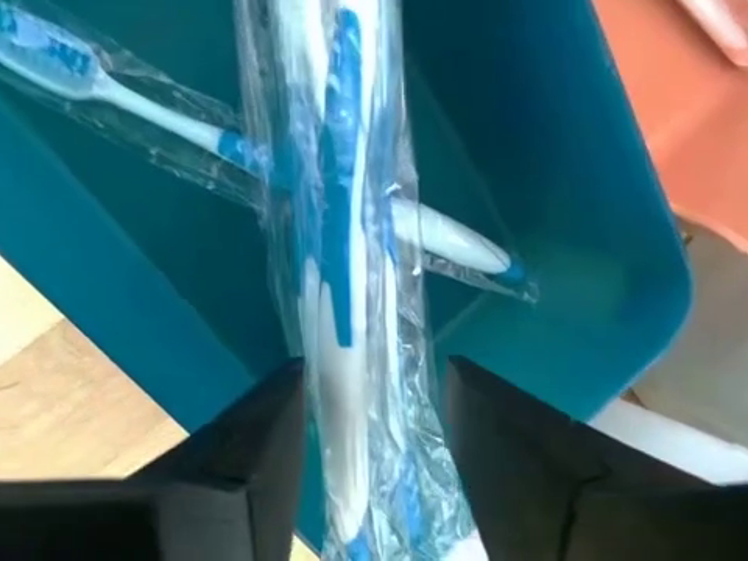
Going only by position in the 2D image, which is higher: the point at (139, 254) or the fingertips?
the point at (139, 254)
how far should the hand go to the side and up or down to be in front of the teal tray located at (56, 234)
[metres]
0.069 meters to the left; 0.028 meters up
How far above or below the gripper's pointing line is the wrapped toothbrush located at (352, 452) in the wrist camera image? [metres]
0.011 meters down
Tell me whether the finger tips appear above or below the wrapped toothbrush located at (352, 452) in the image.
above
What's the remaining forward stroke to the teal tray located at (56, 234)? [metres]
~0.011 meters
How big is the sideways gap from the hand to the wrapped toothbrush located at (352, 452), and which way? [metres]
0.004 meters to the left
